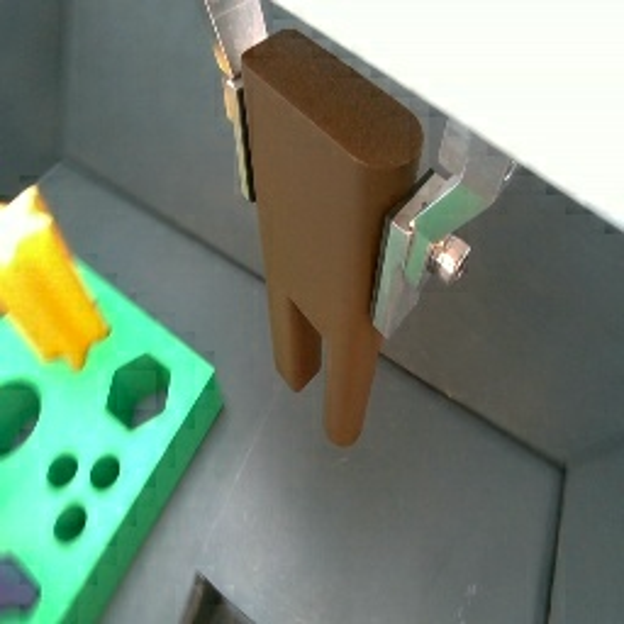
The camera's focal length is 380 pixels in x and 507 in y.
Question: Estimate the camera's range to the spot at pixel 49,47.
A. 115 millimetres
B. 461 millimetres
C. 231 millimetres
Answer: B

Question: What's the depth of the spot at pixel 225,500 in this frame?
A. 96 millimetres
B. 589 millimetres
C. 321 millimetres
D. 175 millimetres
Answer: C

Question: So is the spot at pixel 537,120 further from the camera than 160 millimetres, would you say?
A. Yes
B. No
Answer: B

Question: Does the spot at pixel 52,115 lie beyond 1000 millimetres of the camera?
A. No
B. Yes
Answer: A

